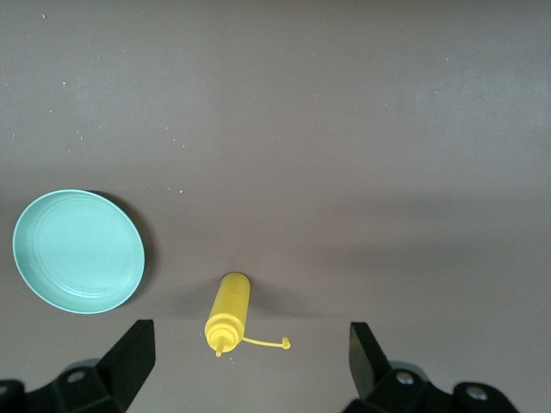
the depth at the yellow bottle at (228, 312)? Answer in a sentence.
It's roughly 39.4 centimetres from the lens.
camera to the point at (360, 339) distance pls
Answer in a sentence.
The camera is 13.0 centimetres from the point at (360, 339).
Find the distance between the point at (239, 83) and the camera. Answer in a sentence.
I'd estimate 47.4 centimetres.
